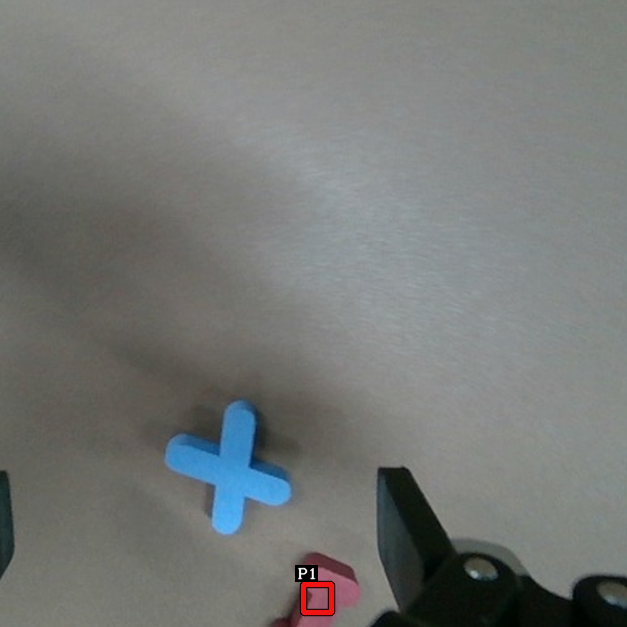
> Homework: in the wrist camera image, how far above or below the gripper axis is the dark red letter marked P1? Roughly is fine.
Down by 43 mm
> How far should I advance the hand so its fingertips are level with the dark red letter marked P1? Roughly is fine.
12 mm
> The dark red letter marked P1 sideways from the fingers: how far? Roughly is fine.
Right by 35 mm
